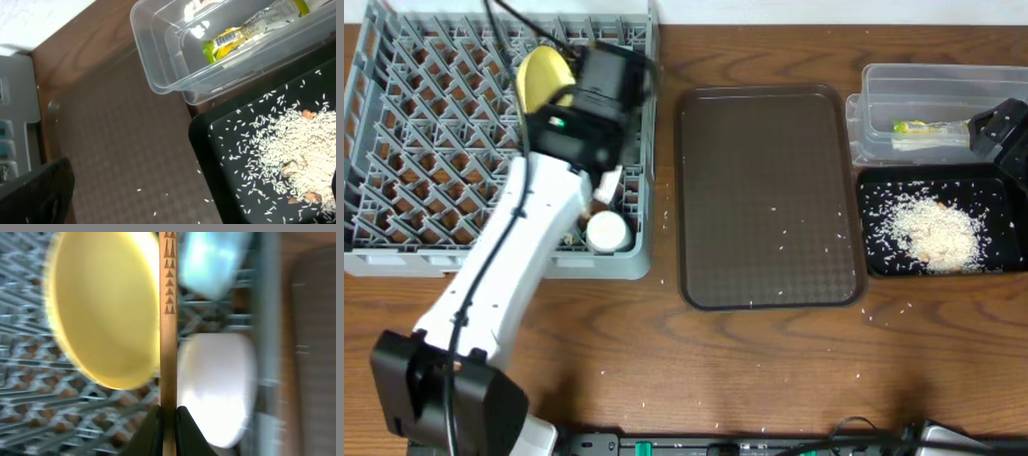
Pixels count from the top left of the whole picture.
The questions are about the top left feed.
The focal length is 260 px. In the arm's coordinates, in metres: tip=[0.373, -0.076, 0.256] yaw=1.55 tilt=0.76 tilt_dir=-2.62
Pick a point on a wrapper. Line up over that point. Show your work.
Wrapper: at (255, 25)
Spot straight below the gripper: (293, 151)
Offset right in the picture: about -0.029 m
Offset up in the picture: about 0.150 m
Picture right, in the arm's axes = (cos(yaw), sin(yaw)) = (cos(1.55), sin(1.55)) = (0.021, 1.000)
Picture up, in the arm's axes = (-sin(yaw), cos(yaw)) = (-1.000, 0.021)
Move = offset right * picture right + offset up * picture up = -0.029 * (0.021, 1.000) + 0.150 * (-1.000, 0.021) = (-0.151, -0.026) m
Goal = tip + move = (0.373, -0.076) + (-0.151, -0.026) = (0.222, -0.102) m
Length of the move = sqrt((-0.151)^2 + (-0.026)^2) = 0.153 m
Lined up already (within 0.02 m)? 0.153 >= 0.02, so no
